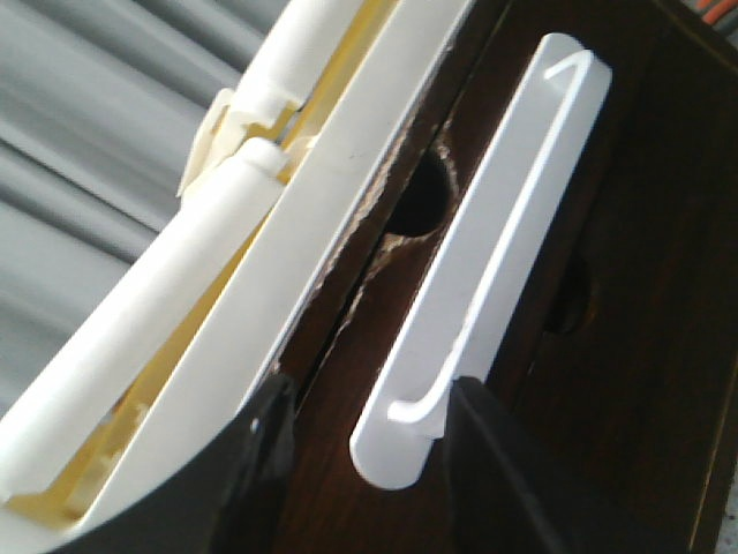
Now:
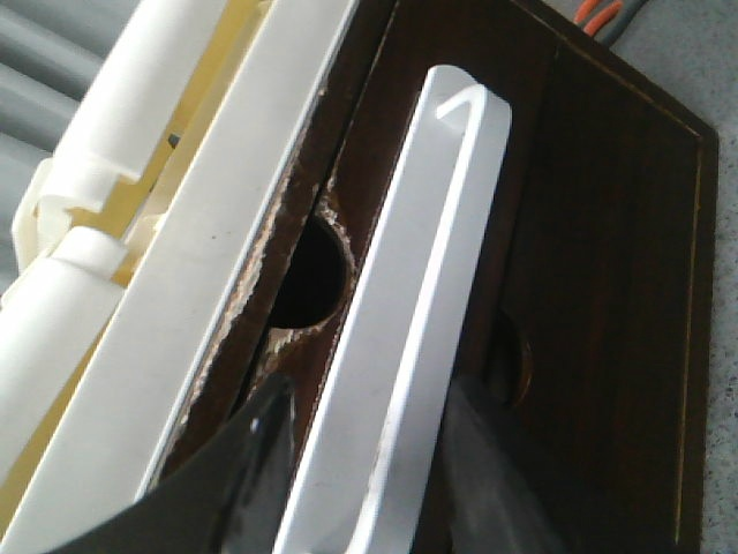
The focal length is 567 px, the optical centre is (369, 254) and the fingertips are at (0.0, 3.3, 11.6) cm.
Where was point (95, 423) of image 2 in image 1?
[256, 278]
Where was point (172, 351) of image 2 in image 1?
[313, 237]
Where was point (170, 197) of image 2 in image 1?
[321, 123]
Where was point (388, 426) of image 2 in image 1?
[472, 307]
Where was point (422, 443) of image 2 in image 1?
[497, 325]
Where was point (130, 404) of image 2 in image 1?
[282, 269]
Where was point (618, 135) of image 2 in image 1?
[713, 113]
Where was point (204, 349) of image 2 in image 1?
[337, 238]
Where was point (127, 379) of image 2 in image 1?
[281, 251]
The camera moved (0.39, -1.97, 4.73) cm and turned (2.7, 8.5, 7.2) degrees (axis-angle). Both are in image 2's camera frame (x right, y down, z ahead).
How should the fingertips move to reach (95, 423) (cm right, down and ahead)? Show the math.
Match in image 1: (256, 278)
Lens distortion: small
Corrected for the turn = (256, 278) rotated by (-2.7, -8.5, -7.2) degrees = (171, 326)
Parallax in y = 326 - 423 = -97 px
Pixels from centre = 326 - 254 = 72 px
Depth = (focal length * move down - pixels from centre * move ahead) / parallax = (567 * (-1.97) - 72 * 4.73) / (-97) = (-1116.99 - 340.56) / (-97) = -1457.55 / (-97) = 15.0 cm
Right of the camera = (x - centre x) * depth / focal length = (95 - 369) * 15.0 / 567 = -7.2 cm
Down from the camera = (y - centre y) * depth / focal length = (423 - 254) * 15.0 / 567 = 4.5 cm
Offset = (right, down, depth) - fingertips = (-7.2, 4.5, 15.0) - (0.0, 3.3, 11.6) = (-7.2, 1.2, 3.4) cm
Would closing now pinch that exact spot? no
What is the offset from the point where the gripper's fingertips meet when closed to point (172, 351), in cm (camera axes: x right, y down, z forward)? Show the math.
Match in image 1: (313, 237)
Lens distortion: small
Corrected for the turn = (313, 237) rotated by (-2.7, -8.5, -7.2) degrees = (226, 276)
Parallax in y = 276 - 351 = -75 px
Pixels from centre = 276 - 254 = 22 px
Depth = (focal length * move down - pixels from centre * move ahead) / parallax = (567 * (-1.97) - 22 * 4.73) / (-75) = (-1116.99 - 104.06) / (-75) = -1221.05 / (-75) = 16.3 cm
Right of the camera = (x - centre x) * depth / focal length = (172 - 369) * 16.3 / 567 = -5.7 cm
Down from the camera = (y - centre y) * depth / focal length = (351 - 254) * 16.3 / 567 = 2.8 cm
Offset = (right, down, depth) - fingertips = (-5.7, 2.8, 16.3) - (0.0, 3.3, 11.6) = (-5.7, -0.5, 4.7) cm
Would closing now pinch that exact spot? no
